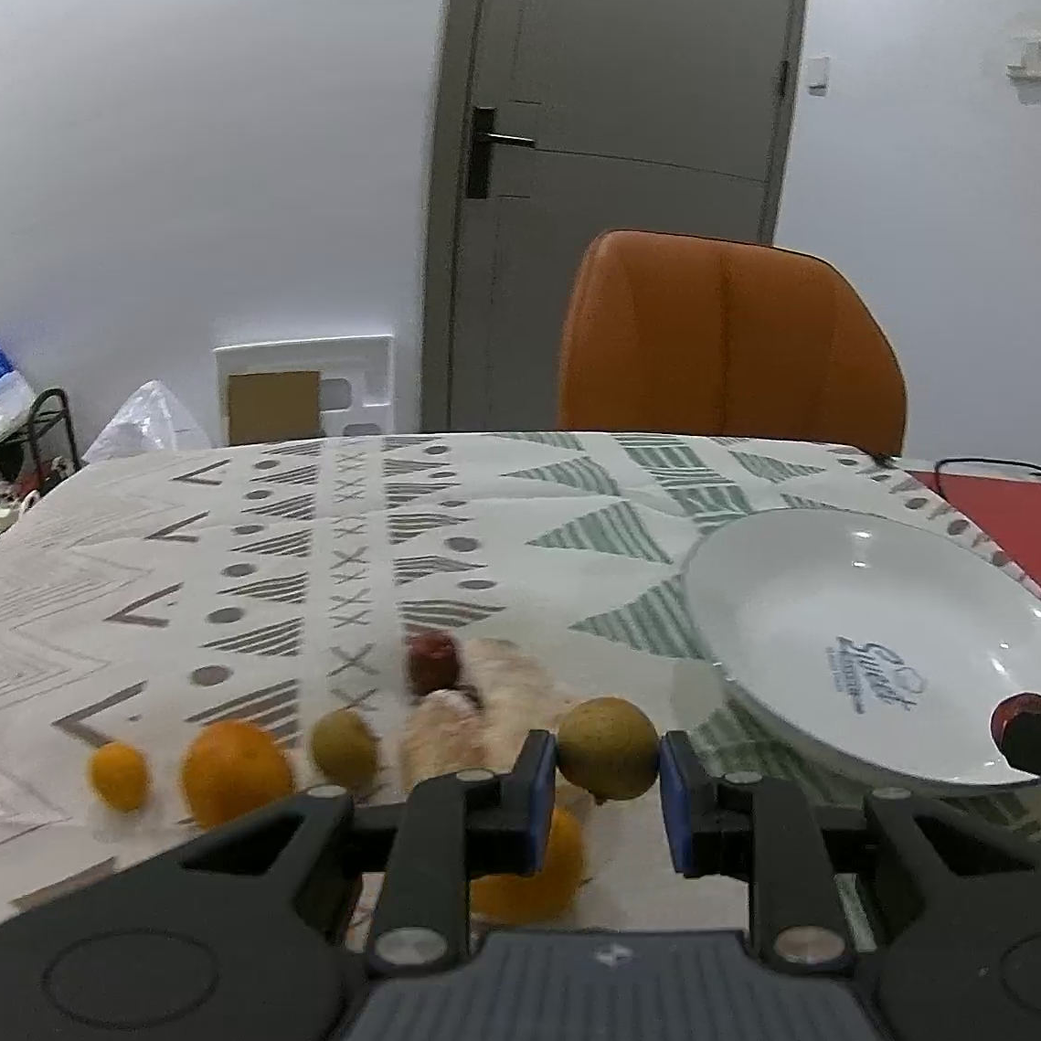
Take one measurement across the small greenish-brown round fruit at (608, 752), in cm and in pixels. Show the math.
True size: about 2.3 cm
Edge pixels: (608, 696), (608, 800)
Size in pixels = 800 - 696 = 104 px
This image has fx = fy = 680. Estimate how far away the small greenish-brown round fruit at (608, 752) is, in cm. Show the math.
Distance from the camera = focal length * true size / size in pixels = 680 * 2.3 / 104 = 15.0 cm
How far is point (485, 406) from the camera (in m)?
1.709
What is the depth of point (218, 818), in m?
0.182
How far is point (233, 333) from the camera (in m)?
1.417
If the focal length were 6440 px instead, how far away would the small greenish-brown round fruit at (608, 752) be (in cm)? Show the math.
Distance from the camera = focal length * true size / size in pixels = 6440 * 2.3 / 104 = 142.4 cm
